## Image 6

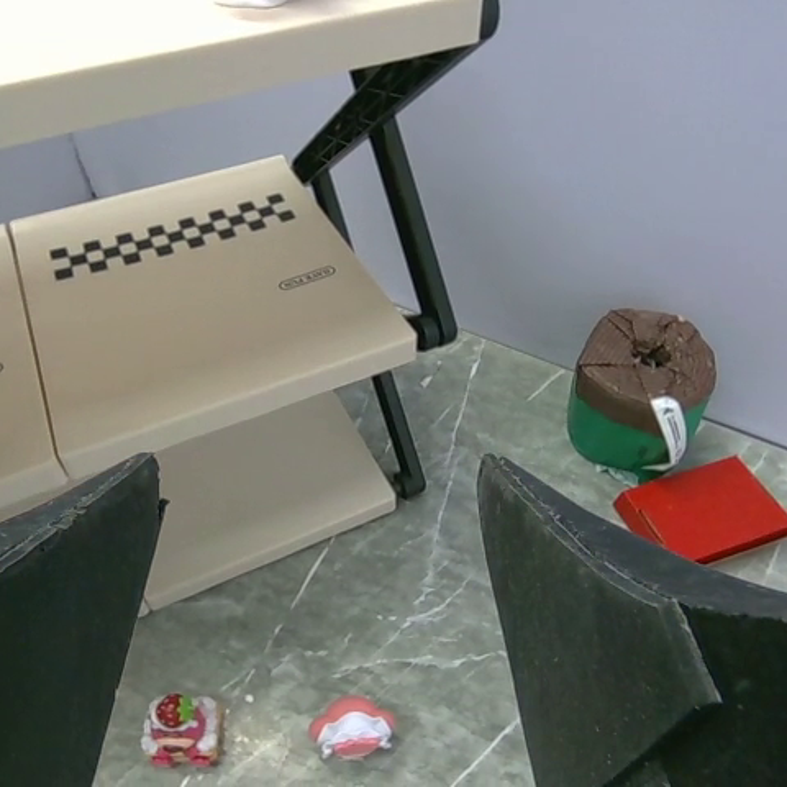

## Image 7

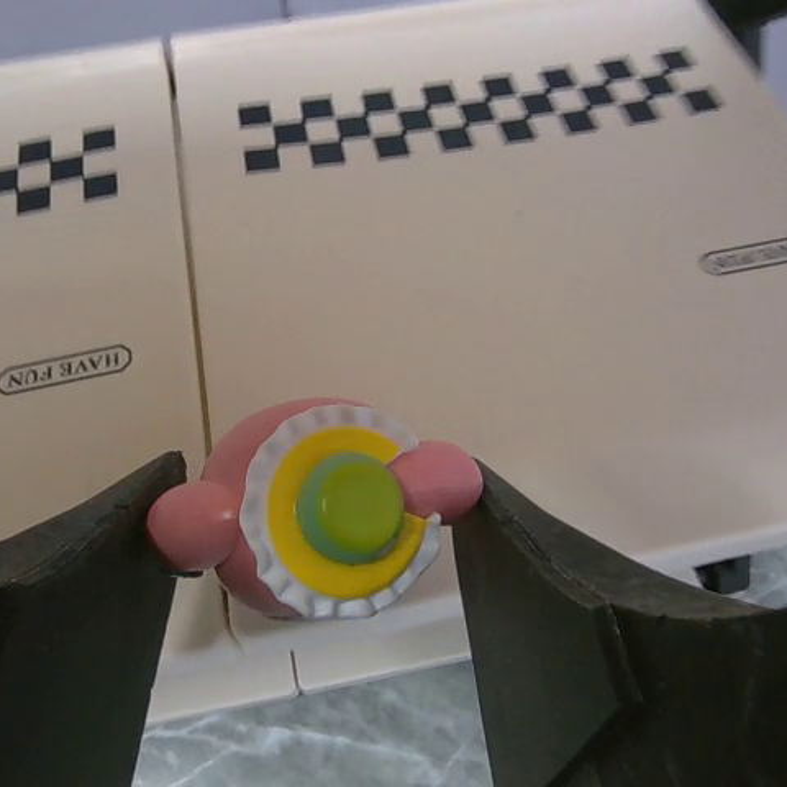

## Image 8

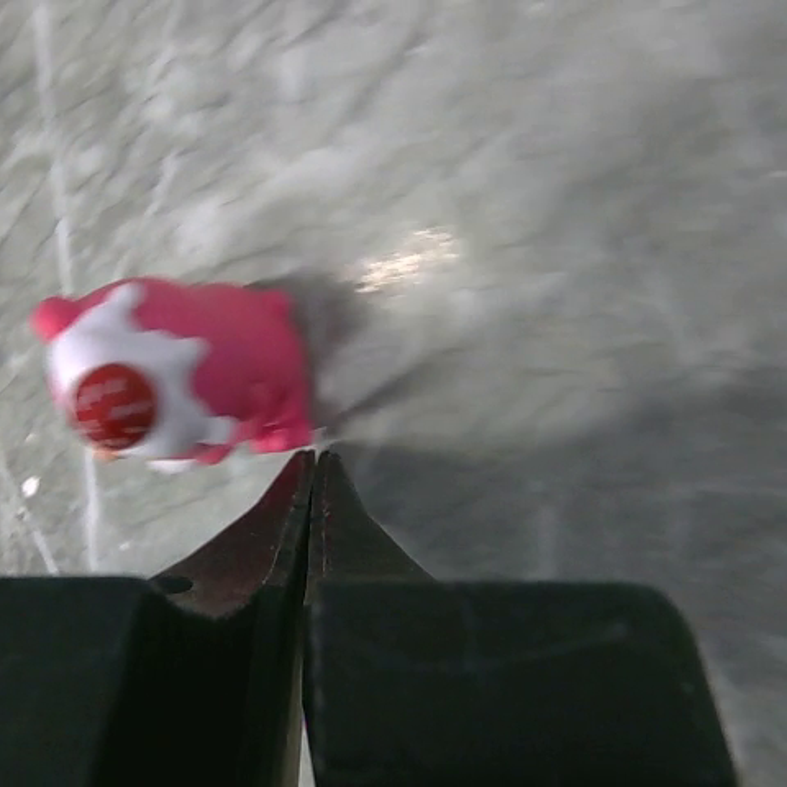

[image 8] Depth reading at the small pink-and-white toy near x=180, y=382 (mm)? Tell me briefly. Depth: 104 millimetres.
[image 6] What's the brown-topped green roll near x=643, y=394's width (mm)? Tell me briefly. 113 millimetres or so.
